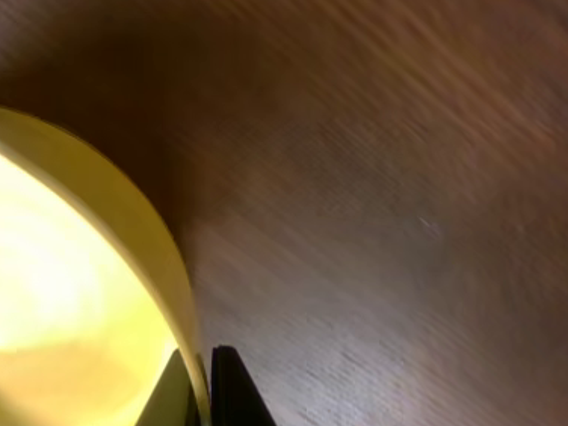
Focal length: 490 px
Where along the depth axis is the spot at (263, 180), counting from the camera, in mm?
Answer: 110 millimetres.
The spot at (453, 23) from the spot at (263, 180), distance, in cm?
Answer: 4.9 centimetres.
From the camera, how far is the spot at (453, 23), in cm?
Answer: 10.2 centimetres.
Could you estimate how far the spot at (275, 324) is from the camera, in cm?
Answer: 12.5 centimetres.
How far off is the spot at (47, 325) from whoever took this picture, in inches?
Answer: 4.7 inches.
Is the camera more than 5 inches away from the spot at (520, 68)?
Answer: No.
